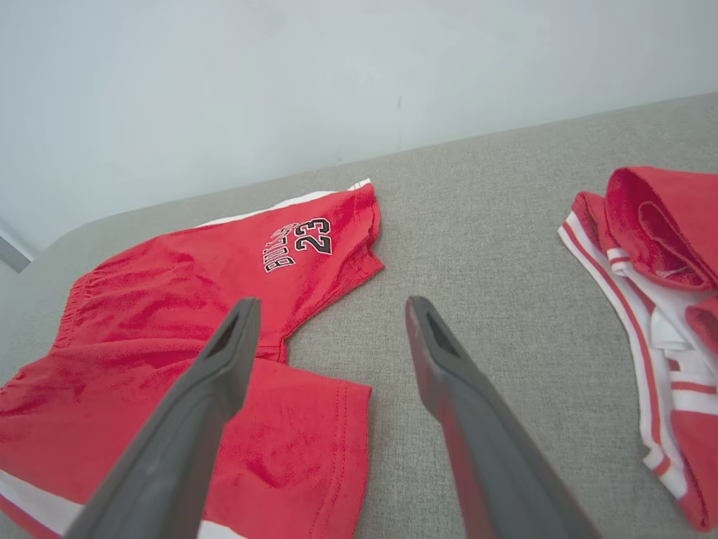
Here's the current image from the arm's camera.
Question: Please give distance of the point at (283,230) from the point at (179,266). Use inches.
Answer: Looks like 3.9 in.

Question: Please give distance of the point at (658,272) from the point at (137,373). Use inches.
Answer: Looks like 12.6 in.

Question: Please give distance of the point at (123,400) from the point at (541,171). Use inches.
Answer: Looks like 14.2 in.

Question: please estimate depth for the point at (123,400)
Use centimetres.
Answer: 24.2 cm from the camera.

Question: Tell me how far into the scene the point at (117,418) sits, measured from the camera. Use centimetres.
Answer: About 23.5 cm.

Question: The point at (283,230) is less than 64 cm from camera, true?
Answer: yes

